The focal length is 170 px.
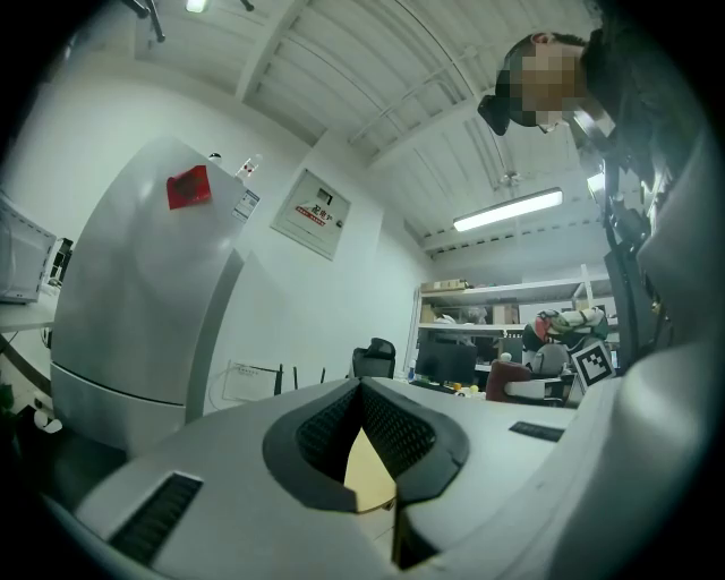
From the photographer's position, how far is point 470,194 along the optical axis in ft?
5.588

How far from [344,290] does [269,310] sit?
554mm

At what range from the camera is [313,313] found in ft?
3.521

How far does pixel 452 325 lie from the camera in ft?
6.077

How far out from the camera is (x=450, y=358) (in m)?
1.476

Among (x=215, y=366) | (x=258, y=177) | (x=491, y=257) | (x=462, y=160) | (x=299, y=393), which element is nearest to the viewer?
(x=299, y=393)

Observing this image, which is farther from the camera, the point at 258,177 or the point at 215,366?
the point at 258,177

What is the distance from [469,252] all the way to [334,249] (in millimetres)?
2417

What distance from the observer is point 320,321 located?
3.615 feet

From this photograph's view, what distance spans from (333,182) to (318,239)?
0.550m

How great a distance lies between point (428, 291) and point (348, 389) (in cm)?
226.6

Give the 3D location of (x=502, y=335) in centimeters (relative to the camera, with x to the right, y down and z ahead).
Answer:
(173.7, 56.6, 170.8)

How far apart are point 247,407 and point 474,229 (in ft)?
9.305

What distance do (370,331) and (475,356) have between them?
102.7cm

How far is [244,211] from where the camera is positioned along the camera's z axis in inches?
21.77

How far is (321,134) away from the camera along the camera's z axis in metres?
1.380

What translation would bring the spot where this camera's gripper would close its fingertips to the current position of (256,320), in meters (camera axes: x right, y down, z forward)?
(-0.576, 0.111, 0.731)

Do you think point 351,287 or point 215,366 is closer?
point 215,366

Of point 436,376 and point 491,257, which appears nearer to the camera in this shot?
point 436,376

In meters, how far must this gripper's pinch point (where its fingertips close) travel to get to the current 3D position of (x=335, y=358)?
1.145

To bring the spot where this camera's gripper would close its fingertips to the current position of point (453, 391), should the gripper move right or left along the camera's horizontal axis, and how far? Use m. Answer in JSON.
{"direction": "right", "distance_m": 0.829}

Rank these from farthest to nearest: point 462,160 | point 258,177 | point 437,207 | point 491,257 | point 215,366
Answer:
point 491,257 → point 437,207 → point 462,160 → point 258,177 → point 215,366

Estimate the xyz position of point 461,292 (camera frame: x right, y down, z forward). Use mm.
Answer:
(1198, 35, 1861)

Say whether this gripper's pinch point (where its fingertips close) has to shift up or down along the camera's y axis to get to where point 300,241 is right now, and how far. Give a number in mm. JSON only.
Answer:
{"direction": "up", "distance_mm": 364}

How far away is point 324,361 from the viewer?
109.4 cm

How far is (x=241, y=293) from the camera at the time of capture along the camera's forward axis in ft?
2.621

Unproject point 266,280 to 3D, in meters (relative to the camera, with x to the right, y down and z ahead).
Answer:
(-0.533, -0.054, 0.896)
